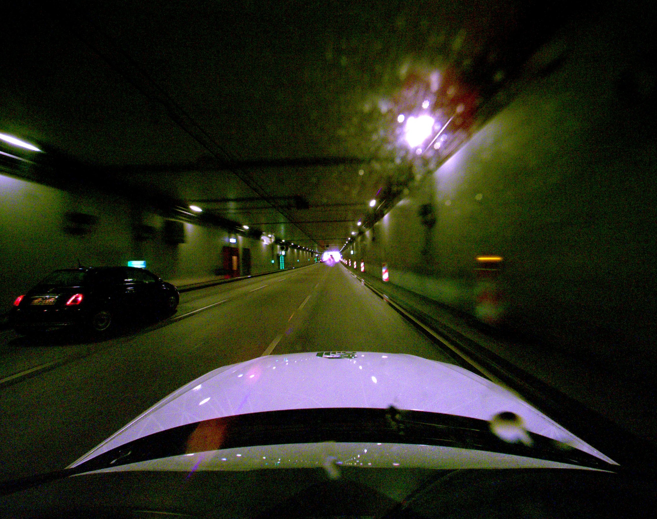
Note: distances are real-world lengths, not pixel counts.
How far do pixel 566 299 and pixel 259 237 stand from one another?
29.6m

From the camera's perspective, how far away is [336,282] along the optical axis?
57.6 ft

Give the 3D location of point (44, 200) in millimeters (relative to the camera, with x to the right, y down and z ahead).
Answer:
(-9241, -1810, 7862)

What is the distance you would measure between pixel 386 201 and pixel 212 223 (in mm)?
13246

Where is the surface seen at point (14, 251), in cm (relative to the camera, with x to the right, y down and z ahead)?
(-922, -20, 711)

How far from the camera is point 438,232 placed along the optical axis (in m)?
7.69

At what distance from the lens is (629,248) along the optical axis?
8.82 feet

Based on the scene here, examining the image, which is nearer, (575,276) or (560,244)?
(575,276)

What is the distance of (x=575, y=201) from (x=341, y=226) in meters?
23.4

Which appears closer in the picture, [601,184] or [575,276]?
[601,184]

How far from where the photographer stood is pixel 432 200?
7.90 metres

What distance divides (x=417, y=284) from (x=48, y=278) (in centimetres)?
1008

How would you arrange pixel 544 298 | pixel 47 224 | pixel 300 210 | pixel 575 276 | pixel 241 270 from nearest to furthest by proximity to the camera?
pixel 575 276
pixel 544 298
pixel 47 224
pixel 300 210
pixel 241 270

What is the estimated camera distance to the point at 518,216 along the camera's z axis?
4.31 meters

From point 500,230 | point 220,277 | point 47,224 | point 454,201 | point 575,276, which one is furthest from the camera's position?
point 220,277

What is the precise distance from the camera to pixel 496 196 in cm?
487

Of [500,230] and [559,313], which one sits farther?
[500,230]

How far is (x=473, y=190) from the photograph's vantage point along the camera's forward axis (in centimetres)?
566

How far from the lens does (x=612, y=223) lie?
2.85 meters

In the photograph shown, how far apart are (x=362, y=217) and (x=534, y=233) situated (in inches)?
676

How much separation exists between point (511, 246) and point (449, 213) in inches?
104

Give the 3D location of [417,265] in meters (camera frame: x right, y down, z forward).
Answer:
(3.34, 0.31, 9.74)

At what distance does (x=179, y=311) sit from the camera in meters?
7.42
